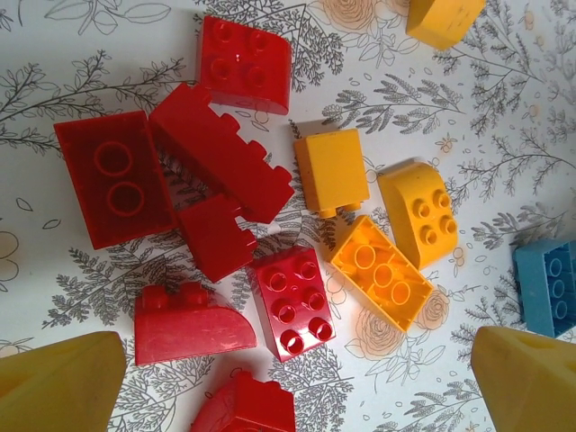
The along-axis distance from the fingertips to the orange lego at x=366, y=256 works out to 3 inches.
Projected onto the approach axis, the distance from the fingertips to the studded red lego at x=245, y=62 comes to 4 inches.
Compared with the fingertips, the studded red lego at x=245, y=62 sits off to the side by 1 inch to the left.
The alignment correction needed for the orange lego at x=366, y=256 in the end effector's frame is 1 inch to the right and 1 inch down.
